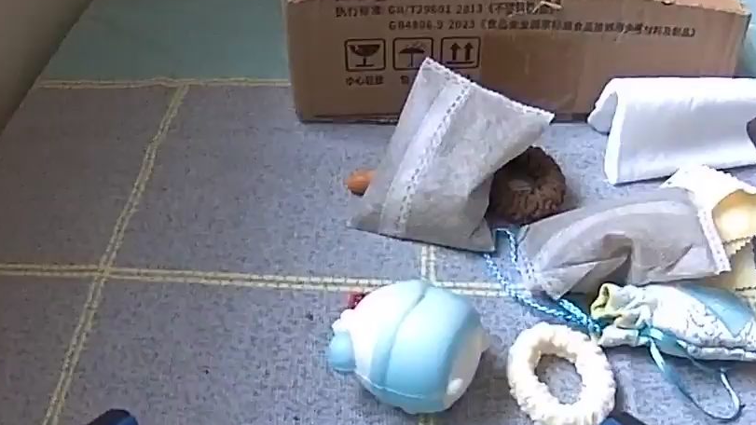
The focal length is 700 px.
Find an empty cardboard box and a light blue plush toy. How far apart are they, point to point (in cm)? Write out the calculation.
Empty cardboard box: at (518, 38), depth ≈ 32.9 cm
Light blue plush toy: at (411, 350), depth ≈ 22.2 cm
Difference across the image ≈ 15.1 cm
Depth difference = 32.9 - 22.2 = 10.7 cm
Total distance = √(difference across the image² + depth difference²) = √(15.1² + 10.7²) = 18.5 cm
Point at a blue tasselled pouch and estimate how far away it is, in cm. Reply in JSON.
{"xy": [691, 332], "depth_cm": 24.1}
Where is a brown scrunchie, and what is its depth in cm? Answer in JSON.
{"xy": [532, 185], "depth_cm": 31.0}
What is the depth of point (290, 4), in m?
0.312
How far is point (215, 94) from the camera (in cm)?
38.9
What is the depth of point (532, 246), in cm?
29.4
